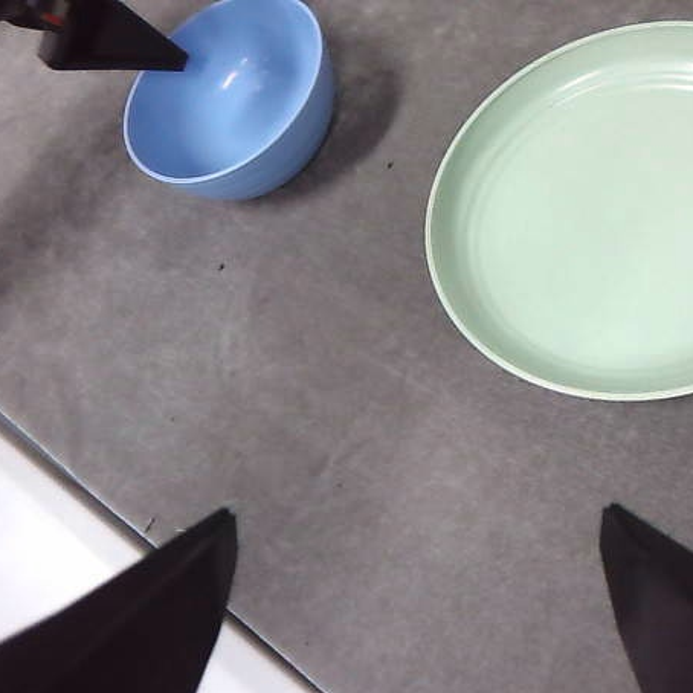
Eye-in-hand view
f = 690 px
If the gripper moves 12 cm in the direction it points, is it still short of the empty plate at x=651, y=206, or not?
Yes
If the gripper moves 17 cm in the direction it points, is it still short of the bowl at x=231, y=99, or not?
Yes
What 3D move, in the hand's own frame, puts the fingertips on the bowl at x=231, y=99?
12.7 cm left, 7.0 cm up, 39.7 cm forward
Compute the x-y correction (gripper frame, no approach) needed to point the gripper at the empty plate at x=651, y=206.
11.5 cm right, 2.1 cm up
